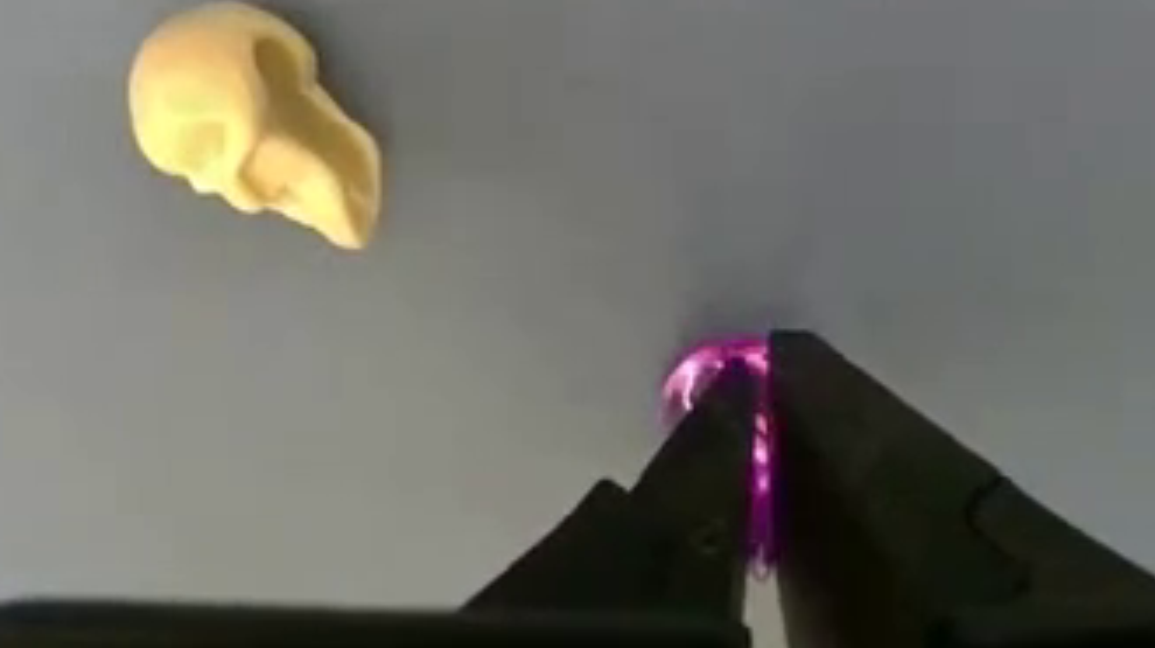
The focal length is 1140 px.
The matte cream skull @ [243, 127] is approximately 22 millimeters in width.
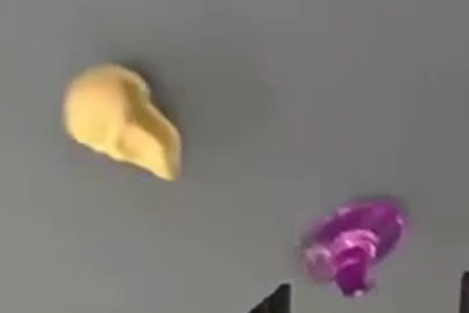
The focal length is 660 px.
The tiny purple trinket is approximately 15 millimeters in width.
